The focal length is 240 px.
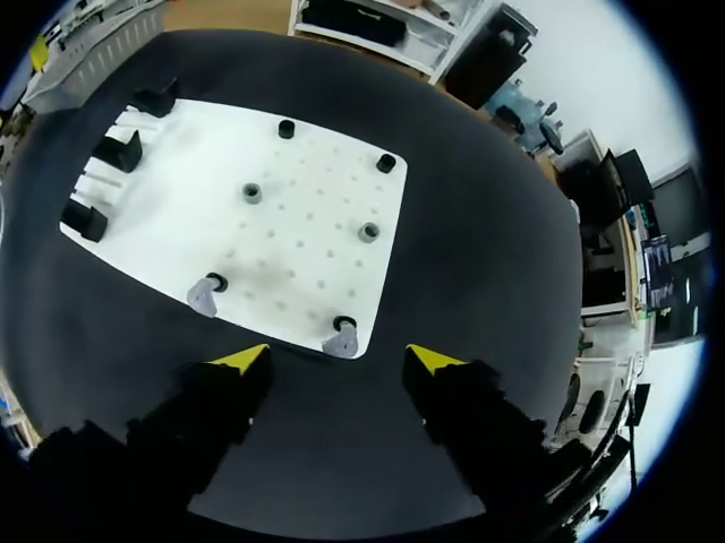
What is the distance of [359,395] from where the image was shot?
144 mm

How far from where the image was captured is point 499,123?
1.290 m

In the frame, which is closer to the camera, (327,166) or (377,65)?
(327,166)

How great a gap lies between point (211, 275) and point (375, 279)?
10.3 centimetres

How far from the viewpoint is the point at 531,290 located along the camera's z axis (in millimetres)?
208

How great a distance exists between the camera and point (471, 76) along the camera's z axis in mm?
1211

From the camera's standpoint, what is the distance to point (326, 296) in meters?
0.147

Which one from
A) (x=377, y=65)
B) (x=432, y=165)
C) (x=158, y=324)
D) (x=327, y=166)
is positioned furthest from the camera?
(x=377, y=65)

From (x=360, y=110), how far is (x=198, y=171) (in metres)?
0.153

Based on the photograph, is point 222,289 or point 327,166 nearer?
point 222,289

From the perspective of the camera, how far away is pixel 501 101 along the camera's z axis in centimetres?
131.3

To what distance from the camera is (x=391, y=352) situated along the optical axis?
155 millimetres

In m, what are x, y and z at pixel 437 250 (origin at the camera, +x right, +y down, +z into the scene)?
(0.072, -0.011, 0.181)

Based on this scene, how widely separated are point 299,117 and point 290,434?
245mm

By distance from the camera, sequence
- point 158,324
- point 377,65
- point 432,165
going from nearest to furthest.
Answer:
point 158,324, point 432,165, point 377,65

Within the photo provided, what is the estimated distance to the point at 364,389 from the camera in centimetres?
14.6

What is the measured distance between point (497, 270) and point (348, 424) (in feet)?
0.609

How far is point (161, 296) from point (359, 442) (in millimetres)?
169

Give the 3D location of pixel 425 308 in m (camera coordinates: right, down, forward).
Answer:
(0.057, 0.032, 0.168)

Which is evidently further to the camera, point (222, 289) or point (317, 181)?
point (317, 181)

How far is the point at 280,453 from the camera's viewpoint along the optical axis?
0.122 metres

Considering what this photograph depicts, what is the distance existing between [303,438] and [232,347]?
7.7cm

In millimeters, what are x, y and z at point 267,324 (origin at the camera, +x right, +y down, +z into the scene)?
(-47, 36, 135)
